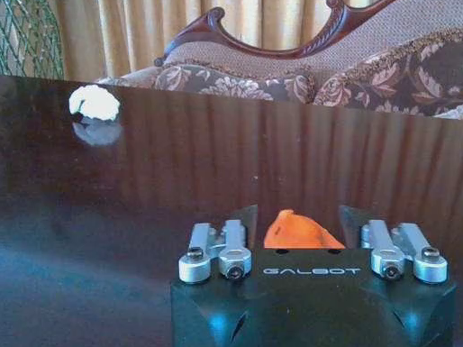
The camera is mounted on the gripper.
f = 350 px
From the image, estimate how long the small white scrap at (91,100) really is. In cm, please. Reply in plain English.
The real-world length of the small white scrap at (91,100) comes to approximately 5.6 centimeters.

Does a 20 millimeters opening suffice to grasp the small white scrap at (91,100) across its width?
no

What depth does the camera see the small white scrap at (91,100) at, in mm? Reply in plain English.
In camera coordinates, the small white scrap at (91,100) has a depth of 423 millimeters.

